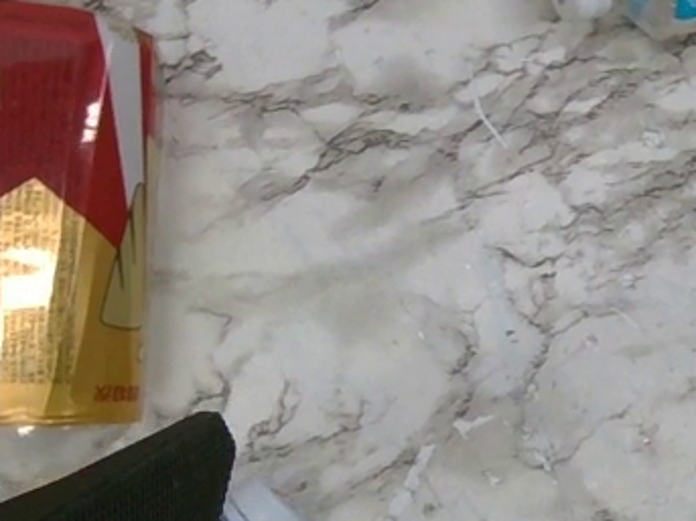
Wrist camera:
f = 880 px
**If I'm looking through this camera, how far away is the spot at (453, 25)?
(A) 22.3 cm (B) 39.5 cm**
(B) 39.5 cm

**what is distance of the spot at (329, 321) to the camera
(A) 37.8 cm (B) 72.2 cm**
(A) 37.8 cm

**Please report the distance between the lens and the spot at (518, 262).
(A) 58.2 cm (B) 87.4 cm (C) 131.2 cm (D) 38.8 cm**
(D) 38.8 cm

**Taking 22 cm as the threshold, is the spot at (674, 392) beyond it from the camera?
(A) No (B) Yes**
(B) Yes

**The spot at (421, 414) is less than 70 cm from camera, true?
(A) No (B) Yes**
(B) Yes

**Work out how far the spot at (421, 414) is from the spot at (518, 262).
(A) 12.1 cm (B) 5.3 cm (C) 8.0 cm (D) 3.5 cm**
(C) 8.0 cm

